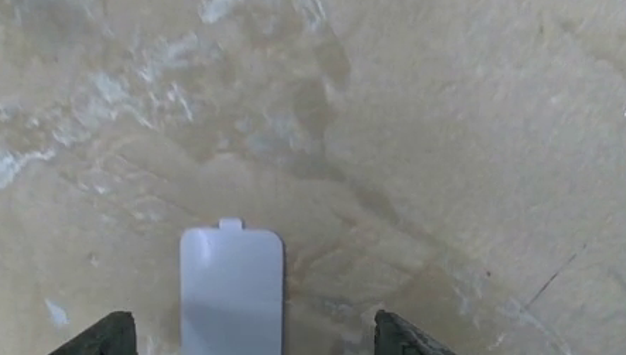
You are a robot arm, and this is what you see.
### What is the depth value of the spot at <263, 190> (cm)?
15.8 cm

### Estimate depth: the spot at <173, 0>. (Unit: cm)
15.0 cm

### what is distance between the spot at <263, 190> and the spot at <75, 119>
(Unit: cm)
5.3 cm

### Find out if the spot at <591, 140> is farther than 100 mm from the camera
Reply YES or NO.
YES

